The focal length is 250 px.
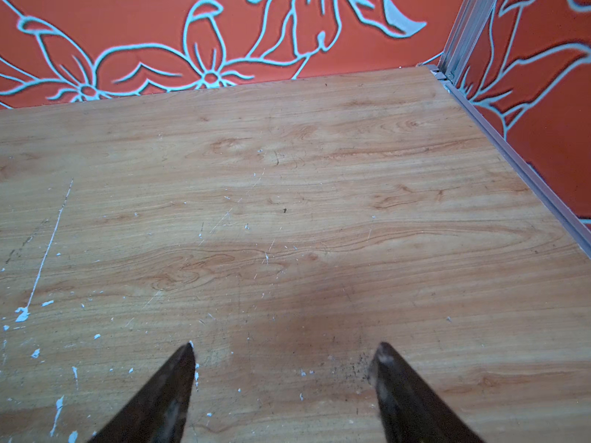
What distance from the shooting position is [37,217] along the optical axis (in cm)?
28.5

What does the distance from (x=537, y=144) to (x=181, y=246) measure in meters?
0.496

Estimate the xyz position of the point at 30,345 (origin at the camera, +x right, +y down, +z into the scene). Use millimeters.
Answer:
(-234, 103, 210)

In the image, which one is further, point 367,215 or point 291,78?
point 291,78

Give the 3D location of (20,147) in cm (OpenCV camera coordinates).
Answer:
(-42.4, -10.6, 35.9)

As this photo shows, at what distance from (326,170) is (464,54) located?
381 millimetres

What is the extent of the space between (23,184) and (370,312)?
18.09 inches

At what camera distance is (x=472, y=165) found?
0.320 meters

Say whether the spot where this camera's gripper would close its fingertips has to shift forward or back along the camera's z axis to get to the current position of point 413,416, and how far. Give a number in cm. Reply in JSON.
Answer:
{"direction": "back", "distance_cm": 2.6}

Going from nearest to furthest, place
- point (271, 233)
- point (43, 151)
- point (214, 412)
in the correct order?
point (214, 412) < point (271, 233) < point (43, 151)

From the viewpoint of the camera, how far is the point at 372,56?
0.467 metres

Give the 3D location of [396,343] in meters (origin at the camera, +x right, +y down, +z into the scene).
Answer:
(0.082, 0.094, 0.210)

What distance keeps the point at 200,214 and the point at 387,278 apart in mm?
212

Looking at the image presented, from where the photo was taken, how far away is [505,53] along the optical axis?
1.302 ft

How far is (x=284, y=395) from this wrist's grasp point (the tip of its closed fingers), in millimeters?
122

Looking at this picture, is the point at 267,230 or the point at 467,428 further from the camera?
the point at 267,230

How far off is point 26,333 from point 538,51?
2.203 feet

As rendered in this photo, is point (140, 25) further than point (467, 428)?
Yes

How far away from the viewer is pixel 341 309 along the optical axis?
0.225 meters

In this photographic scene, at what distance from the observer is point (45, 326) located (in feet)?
0.717

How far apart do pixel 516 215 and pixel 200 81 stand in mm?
520

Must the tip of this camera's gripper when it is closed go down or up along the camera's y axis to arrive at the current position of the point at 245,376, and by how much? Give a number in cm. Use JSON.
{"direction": "down", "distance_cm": 6.7}

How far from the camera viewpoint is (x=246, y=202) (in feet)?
0.962

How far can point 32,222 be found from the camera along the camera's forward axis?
11.10 inches

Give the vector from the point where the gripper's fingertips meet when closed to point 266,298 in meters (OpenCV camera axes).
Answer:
(-0.022, 0.018, 0.136)

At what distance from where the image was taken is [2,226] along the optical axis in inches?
10.98

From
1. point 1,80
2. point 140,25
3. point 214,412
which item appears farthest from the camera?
point 1,80
